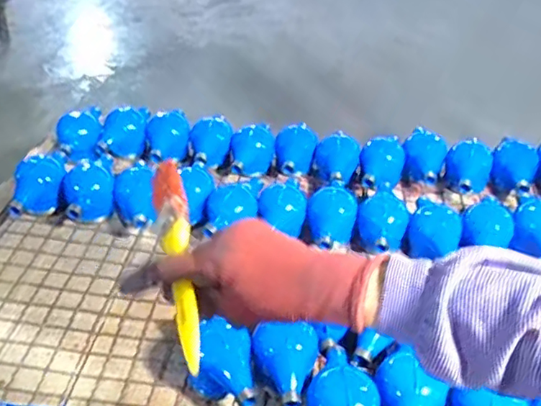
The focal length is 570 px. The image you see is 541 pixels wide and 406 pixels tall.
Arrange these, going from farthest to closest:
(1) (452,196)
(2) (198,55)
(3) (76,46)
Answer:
(3) (76,46) → (2) (198,55) → (1) (452,196)

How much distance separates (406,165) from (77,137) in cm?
62.0

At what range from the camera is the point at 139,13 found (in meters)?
2.18

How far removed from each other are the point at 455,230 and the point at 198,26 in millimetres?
1373

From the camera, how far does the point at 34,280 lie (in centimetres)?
86.9

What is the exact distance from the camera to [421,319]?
385mm

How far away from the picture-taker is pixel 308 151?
108.0cm

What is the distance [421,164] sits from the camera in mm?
1070

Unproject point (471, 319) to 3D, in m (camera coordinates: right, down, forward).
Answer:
(0.132, 0.077, 0.374)

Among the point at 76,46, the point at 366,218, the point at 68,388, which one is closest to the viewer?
the point at 68,388

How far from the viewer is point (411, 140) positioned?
1079 millimetres

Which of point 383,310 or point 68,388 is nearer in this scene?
point 383,310

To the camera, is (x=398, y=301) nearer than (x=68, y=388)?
Yes

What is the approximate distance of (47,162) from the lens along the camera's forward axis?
95.8 centimetres

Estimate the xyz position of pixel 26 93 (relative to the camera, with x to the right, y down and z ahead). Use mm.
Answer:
(-746, -333, 1739)

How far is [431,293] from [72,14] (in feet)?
7.02

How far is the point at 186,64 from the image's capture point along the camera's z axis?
1830 mm

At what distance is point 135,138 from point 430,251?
583 mm

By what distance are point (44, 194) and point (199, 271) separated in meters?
0.66

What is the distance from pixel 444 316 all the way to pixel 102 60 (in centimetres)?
190.4

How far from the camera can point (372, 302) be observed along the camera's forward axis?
15.73 inches

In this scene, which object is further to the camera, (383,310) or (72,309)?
(72,309)

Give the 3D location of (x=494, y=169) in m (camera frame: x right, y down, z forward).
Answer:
(0.403, -0.060, 1.025)
